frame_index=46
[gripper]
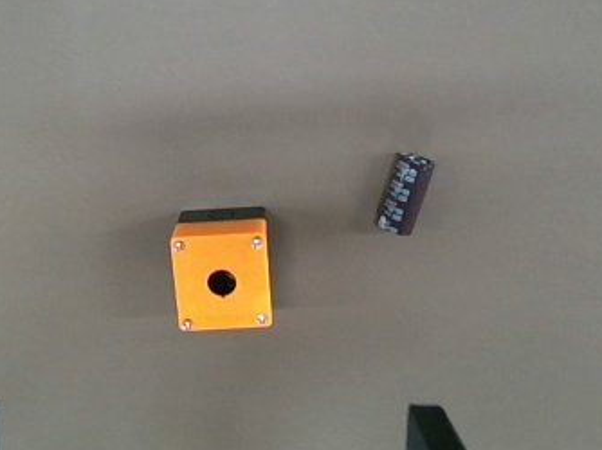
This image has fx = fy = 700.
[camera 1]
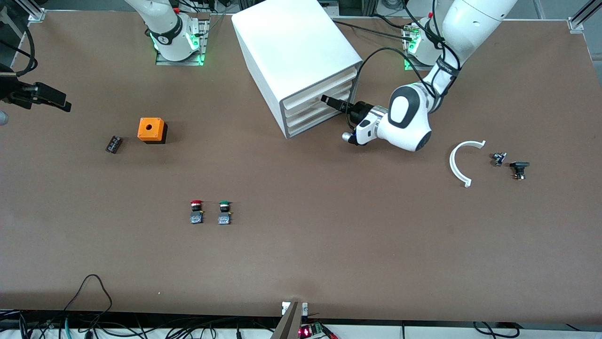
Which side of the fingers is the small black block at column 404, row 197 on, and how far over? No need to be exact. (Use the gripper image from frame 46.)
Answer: Right 132 millimeters.
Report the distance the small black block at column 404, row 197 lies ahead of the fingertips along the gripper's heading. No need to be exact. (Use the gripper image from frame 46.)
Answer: Roughly 384 millimeters.
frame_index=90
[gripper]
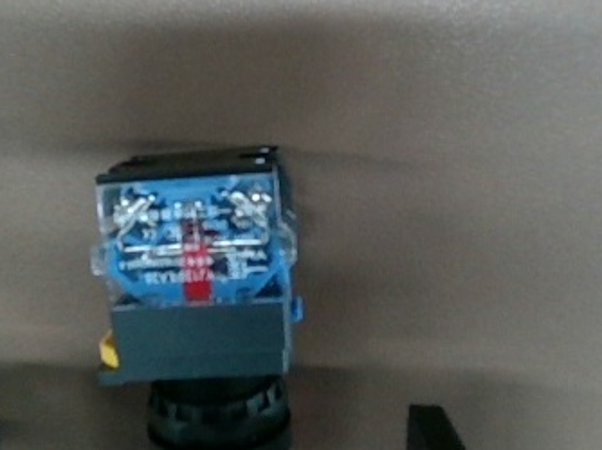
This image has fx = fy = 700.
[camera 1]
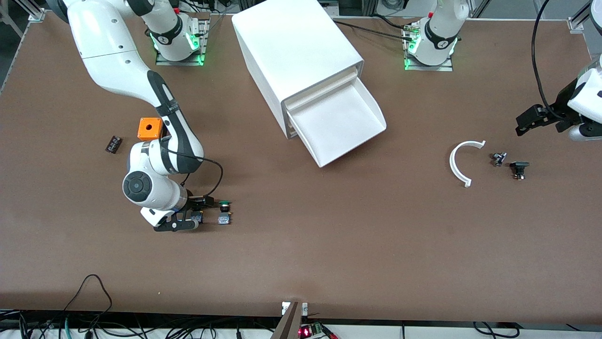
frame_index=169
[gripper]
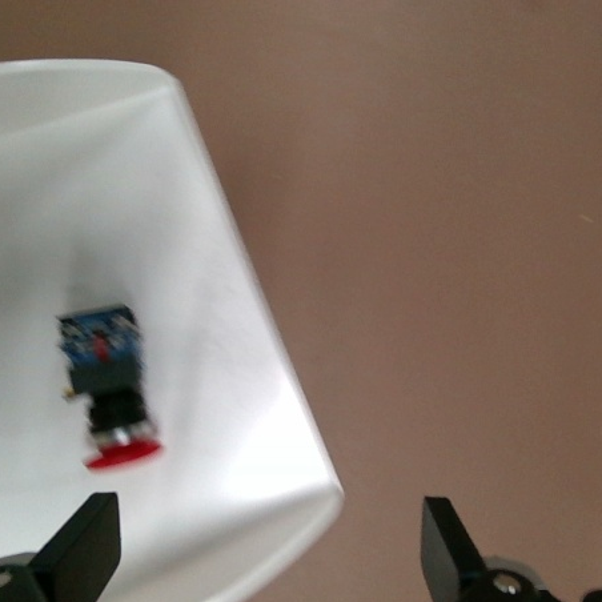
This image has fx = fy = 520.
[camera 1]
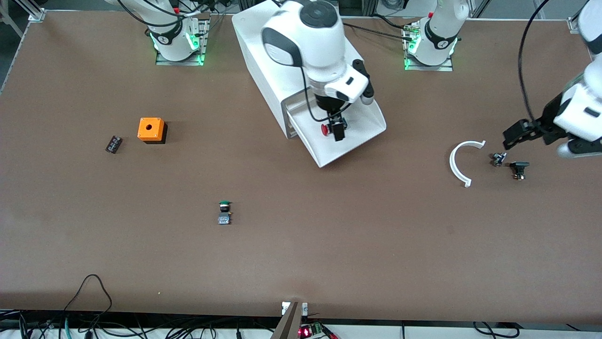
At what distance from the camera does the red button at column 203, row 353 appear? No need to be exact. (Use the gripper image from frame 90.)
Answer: Roughly 129 millimeters.
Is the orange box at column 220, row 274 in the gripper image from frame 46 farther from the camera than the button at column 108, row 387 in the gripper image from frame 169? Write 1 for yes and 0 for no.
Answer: 1
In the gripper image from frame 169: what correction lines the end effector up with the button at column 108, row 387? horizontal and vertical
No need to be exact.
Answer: Left 97 millimeters / up 11 millimeters.
